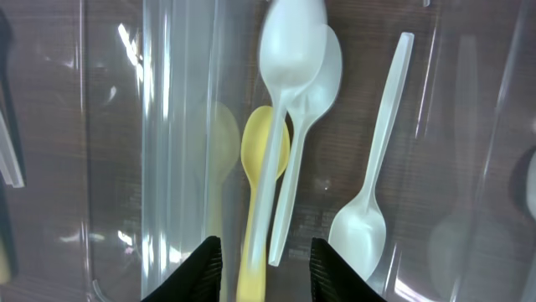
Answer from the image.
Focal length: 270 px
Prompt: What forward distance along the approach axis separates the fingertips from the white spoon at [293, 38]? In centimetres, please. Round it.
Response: Close to 11 cm.

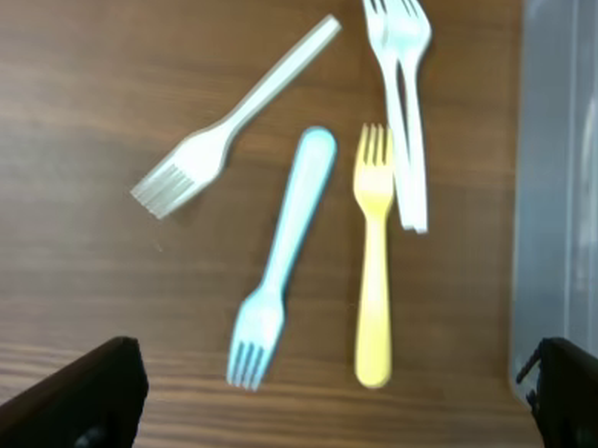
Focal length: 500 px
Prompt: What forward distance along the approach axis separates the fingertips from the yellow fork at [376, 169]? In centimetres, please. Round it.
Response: Close to 22 cm.

